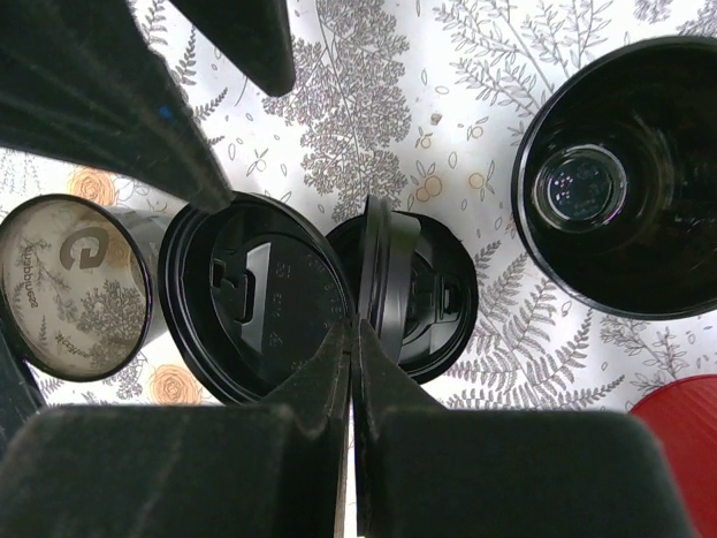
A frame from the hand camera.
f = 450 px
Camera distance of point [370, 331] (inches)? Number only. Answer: 5.2
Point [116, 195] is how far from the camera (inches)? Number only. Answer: 11.8
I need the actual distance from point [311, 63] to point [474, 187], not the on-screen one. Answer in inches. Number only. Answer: 4.7
